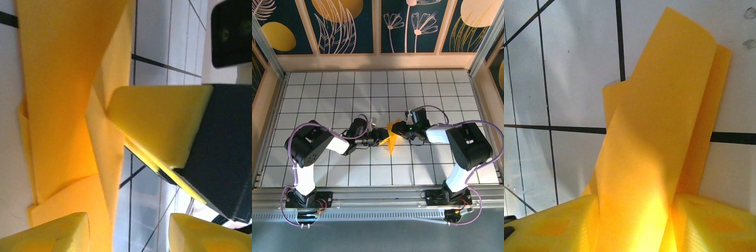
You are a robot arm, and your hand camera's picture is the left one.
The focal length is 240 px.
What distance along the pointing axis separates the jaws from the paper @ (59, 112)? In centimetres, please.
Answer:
About 4 cm
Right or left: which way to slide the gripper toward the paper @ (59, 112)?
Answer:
Left
